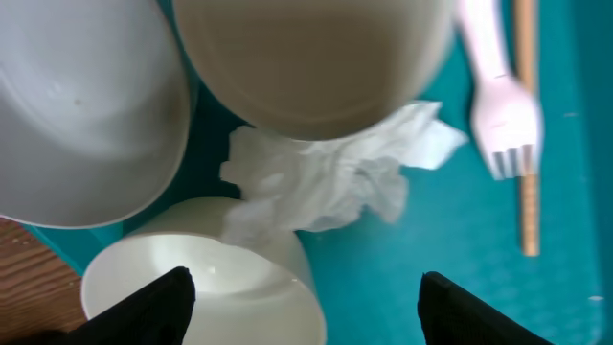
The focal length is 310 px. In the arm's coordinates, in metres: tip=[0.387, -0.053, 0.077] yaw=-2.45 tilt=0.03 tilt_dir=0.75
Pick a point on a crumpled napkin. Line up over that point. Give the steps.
Crumpled napkin: at (326, 182)
Going straight down, the gripper lands at: (308, 207)
Gap right in the picture ~ 0.007 m
Gap up in the picture ~ 0.010 m
Picture right, in the arm's axes = (cos(yaw), sin(yaw)) = (cos(-2.45), sin(-2.45)) = (-0.770, -0.638)
Picture up, in the arm's axes = (-sin(yaw), cos(yaw)) = (0.638, -0.770)
Move = gap right * picture right + gap up * picture up = 0.007 * (-0.770, -0.638) + 0.010 * (0.638, -0.770) = (0.001, -0.012) m
Target = tip + move = (0.387, -0.053) + (0.001, -0.012) = (0.388, -0.065) m
Distance to move = sqrt(0.001**2 + (-0.012)**2) = 0.012 m
Already lined up (within 0.02 m)? 0.012 < 0.02, so yes
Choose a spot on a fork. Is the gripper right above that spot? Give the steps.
Fork: at (503, 105)
Going straight down, the gripper lands at: (308, 207)
Gap right in the picture ~ 0.084 m
Gap up in the picture ~ 0.040 m
Picture right, in the arm's axes = (cos(yaw), sin(yaw)) = (cos(-2.45), sin(-2.45)) = (-0.770, -0.638)
Picture up, in the arm's axes = (-sin(yaw), cos(yaw)) = (0.638, -0.770)
Move = gap right * picture right + gap up * picture up = 0.084 * (-0.770, -0.638) + 0.040 * (0.638, -0.770) = (-0.039, -0.084) m
Target = tip + move = (0.387, -0.053) + (-0.039, -0.084) = (0.348, -0.137) m
Distance to move = sqrt((-0.039)**2 + (-0.084)**2) = 0.093 m
Lined up (within 0.02 m)? 0.093 >= 0.02, so no
